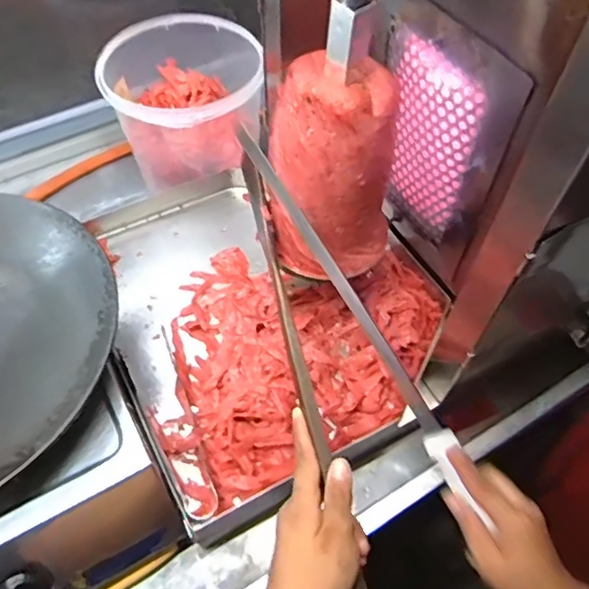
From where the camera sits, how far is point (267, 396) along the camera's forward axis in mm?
551

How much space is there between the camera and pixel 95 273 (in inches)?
20.44

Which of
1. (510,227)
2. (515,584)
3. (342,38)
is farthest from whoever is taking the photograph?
(510,227)

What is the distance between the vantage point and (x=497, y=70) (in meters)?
0.425

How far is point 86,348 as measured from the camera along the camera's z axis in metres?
0.480

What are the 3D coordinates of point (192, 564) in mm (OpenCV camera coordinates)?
(-99, 262, 530)

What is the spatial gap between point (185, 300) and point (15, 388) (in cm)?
22.6

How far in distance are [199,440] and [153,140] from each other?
0.399 metres

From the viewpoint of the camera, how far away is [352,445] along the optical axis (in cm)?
55.2

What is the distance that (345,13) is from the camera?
15.33 inches

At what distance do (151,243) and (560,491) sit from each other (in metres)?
0.670

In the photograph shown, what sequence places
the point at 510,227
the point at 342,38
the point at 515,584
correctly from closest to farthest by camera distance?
the point at 342,38 → the point at 515,584 → the point at 510,227

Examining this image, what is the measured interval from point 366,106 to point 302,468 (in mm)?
300

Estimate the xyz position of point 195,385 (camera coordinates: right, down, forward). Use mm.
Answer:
(-106, 99, 589)

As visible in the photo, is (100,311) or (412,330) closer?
(100,311)

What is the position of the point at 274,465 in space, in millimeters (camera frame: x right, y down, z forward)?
(-20, 168, 539)

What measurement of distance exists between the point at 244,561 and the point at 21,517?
0.683ft

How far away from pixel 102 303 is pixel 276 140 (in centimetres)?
21.8

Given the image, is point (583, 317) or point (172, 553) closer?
point (172, 553)

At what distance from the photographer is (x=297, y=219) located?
20.11 inches

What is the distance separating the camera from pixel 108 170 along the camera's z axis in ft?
2.777

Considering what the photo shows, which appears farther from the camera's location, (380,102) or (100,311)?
(100,311)

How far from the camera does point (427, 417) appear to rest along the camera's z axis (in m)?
0.518
